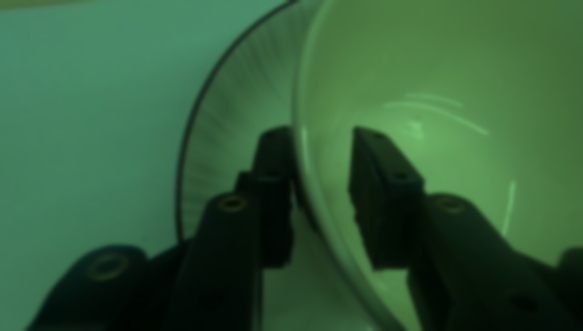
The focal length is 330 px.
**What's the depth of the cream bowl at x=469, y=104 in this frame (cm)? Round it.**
14

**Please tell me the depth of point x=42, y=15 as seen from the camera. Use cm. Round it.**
14

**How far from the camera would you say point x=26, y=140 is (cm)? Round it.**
12

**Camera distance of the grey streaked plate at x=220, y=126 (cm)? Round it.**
11

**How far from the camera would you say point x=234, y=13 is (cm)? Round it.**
16

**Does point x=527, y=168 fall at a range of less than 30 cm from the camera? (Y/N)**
Y

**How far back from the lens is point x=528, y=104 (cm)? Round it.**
13

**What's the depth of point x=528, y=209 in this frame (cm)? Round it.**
13

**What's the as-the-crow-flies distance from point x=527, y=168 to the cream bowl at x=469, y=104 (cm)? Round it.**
4

